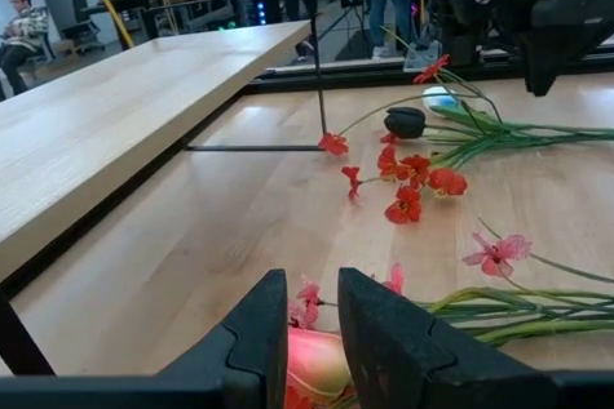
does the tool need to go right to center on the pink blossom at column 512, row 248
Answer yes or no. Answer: yes
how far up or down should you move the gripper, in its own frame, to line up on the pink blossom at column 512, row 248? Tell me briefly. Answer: It's 4.8 centimeters down in the gripper's frame.
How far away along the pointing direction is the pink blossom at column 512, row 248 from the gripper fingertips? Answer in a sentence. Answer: In the pointing direction, the distance still to close between the jaws and the pink blossom at column 512, row 248 is 12.0 centimeters.
